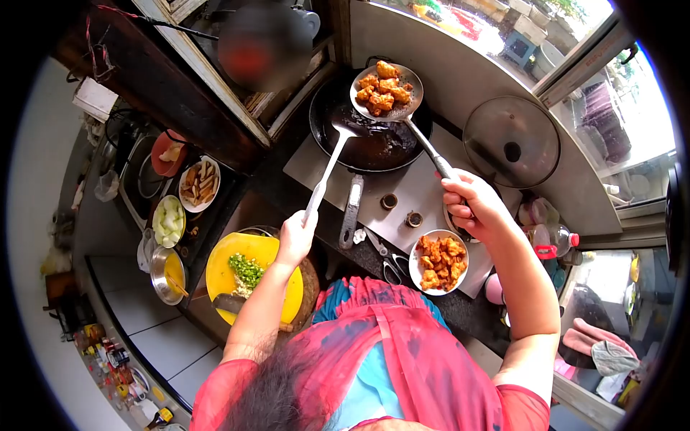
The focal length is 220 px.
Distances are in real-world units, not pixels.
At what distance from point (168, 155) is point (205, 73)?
2.053 ft

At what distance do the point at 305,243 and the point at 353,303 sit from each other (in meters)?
0.16

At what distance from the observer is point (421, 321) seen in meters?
0.29

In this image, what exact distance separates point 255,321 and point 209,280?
1.437ft

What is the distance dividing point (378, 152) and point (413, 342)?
1.549ft

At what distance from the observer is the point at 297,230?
1.305ft

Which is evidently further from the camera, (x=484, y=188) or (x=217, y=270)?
(x=217, y=270)

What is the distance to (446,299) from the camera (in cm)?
62.3

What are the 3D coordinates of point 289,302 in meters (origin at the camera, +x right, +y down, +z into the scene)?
(-0.181, 0.257, 0.647)

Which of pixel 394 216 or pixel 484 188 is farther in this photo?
pixel 394 216

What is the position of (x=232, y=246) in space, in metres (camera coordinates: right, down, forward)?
(-0.377, 0.085, 0.657)

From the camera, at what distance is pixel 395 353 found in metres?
0.23

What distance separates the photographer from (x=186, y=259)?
0.61 meters

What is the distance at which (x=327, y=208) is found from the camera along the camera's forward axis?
1013 millimetres

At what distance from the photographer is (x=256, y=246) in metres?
0.66

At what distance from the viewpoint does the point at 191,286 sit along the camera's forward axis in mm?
652

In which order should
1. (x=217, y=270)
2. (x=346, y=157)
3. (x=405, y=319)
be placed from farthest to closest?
(x=217, y=270)
(x=346, y=157)
(x=405, y=319)

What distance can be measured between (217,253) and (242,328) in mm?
414

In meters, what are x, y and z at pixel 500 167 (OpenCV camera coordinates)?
(0.568, -0.194, 0.658)

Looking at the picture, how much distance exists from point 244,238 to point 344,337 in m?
0.53

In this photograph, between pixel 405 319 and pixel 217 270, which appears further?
pixel 217 270

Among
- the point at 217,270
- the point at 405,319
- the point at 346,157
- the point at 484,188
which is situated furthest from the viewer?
the point at 217,270

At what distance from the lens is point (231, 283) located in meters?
0.64
